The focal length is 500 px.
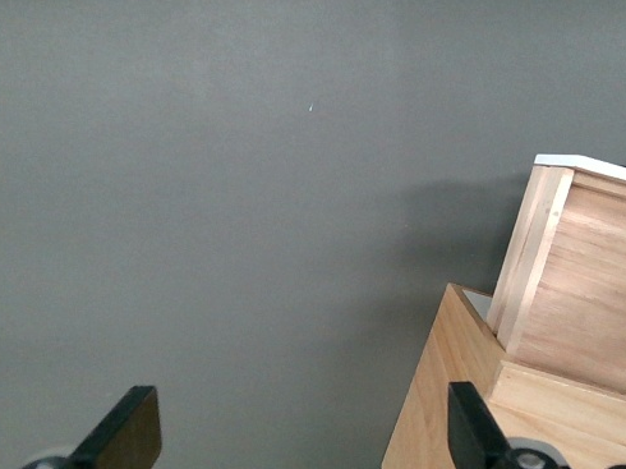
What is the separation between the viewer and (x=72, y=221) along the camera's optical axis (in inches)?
23.15

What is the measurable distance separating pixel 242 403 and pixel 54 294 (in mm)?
263

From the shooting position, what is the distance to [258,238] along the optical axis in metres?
0.577

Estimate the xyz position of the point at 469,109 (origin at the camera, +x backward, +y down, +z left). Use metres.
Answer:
(-0.529, -0.136, -0.170)

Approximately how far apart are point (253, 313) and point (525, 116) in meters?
0.382

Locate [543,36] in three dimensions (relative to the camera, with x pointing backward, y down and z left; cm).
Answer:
(-50.7, -21.0, -24.4)

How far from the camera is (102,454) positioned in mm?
119

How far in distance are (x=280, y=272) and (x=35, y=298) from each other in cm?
30.1

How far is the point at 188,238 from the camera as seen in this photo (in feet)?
1.911

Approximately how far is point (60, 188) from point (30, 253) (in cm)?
9.0

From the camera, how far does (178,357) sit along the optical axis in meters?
0.617

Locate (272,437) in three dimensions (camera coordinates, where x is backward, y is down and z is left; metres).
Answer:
(-0.634, 0.258, 0.051)

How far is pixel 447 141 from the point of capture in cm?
53.7

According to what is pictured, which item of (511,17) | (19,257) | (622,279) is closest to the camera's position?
(622,279)

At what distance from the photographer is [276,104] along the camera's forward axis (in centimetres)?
54.2

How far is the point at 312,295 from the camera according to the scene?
1.928ft

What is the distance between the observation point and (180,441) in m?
0.644

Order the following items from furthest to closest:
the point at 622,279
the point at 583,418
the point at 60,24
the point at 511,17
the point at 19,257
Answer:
the point at 19,257
the point at 60,24
the point at 511,17
the point at 622,279
the point at 583,418

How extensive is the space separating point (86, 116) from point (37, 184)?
10.0 cm

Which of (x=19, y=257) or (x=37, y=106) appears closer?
(x=37, y=106)

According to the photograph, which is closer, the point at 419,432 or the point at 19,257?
the point at 419,432

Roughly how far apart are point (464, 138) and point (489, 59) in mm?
87

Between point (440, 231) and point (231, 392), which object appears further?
point (231, 392)
